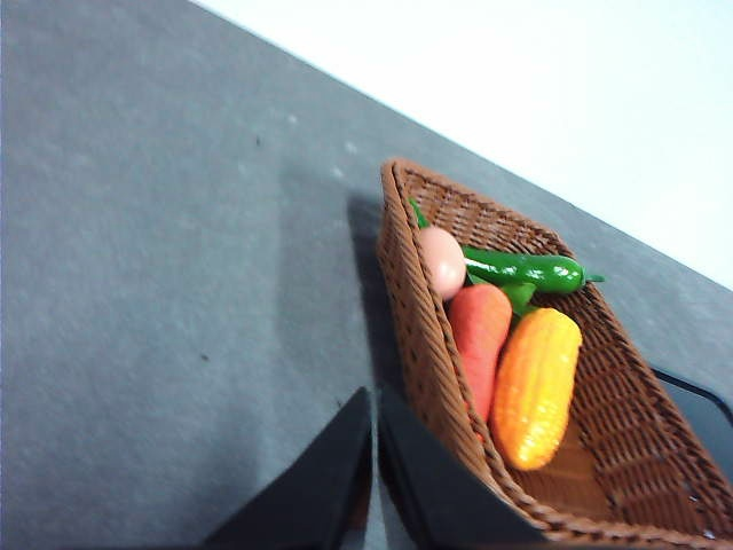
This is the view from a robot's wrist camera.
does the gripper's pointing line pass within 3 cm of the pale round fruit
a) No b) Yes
a
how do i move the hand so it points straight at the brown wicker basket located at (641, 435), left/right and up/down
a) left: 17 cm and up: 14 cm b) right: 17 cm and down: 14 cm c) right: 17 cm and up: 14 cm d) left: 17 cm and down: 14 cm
b
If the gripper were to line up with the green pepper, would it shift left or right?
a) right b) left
a
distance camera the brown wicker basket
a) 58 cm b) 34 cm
b
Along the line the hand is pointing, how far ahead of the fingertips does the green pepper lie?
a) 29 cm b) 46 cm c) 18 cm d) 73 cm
a
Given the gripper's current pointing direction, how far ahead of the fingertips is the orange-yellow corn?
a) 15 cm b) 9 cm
a
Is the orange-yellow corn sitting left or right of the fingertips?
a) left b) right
b
